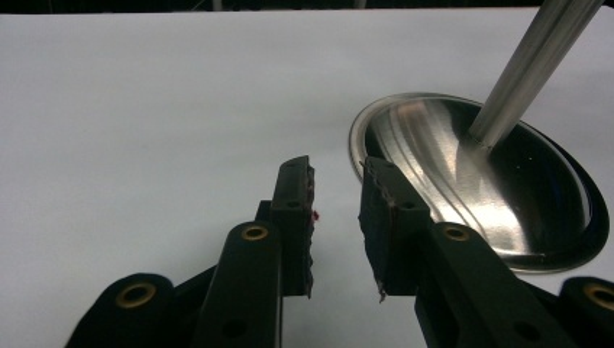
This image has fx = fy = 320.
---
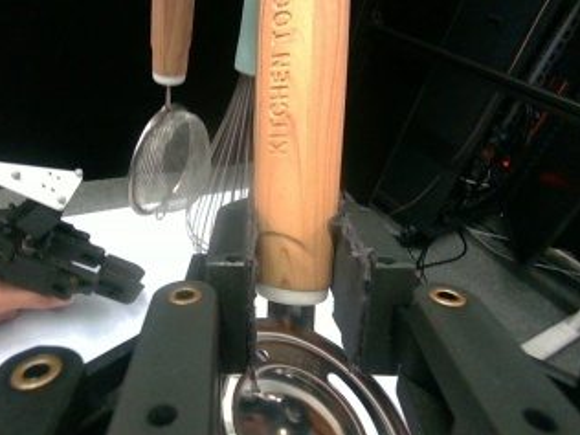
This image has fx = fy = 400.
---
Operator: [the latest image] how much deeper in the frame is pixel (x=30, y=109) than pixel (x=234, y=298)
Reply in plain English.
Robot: Along the optical axis, pixel (x=30, y=109) lies beyond pixel (x=234, y=298) by 42.1 inches.
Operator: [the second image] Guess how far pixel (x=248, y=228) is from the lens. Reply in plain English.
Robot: The distance from the camera to pixel (x=248, y=228) is 3.6 inches.
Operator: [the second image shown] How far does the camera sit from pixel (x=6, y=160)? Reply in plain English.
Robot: The distance from the camera to pixel (x=6, y=160) is 47.2 inches.
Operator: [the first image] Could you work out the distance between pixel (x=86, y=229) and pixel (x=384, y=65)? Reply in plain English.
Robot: Taking depth into account, pixel (x=86, y=229) and pixel (x=384, y=65) are 9.6 inches apart.
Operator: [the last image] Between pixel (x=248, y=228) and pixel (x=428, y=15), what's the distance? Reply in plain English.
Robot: Pixel (x=428, y=15) lies at a distance from pixel (x=248, y=228) of about 62.5 inches.
